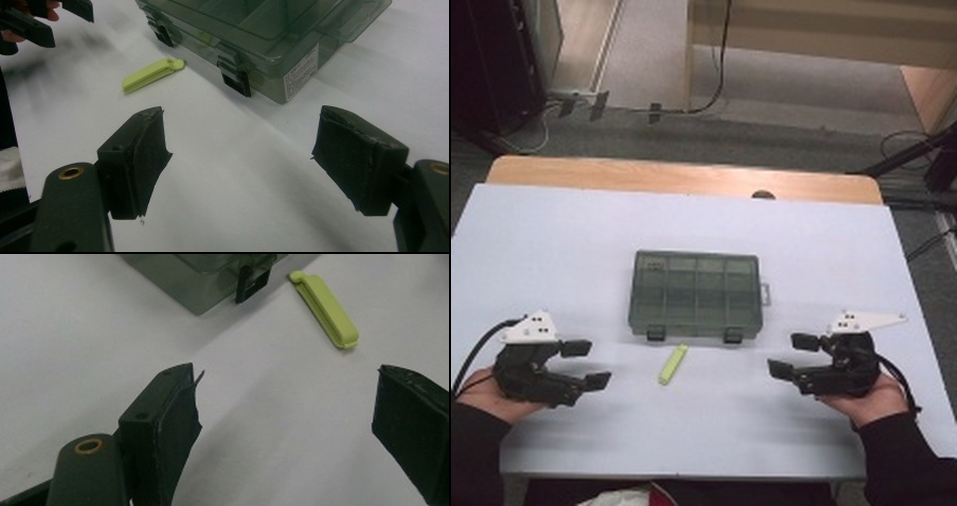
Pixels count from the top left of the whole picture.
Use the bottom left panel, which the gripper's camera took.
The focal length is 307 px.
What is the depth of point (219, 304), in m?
0.180
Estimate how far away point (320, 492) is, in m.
0.136
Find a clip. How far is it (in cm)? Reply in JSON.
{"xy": [324, 309], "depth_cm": 18.5}
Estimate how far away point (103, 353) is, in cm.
14.5
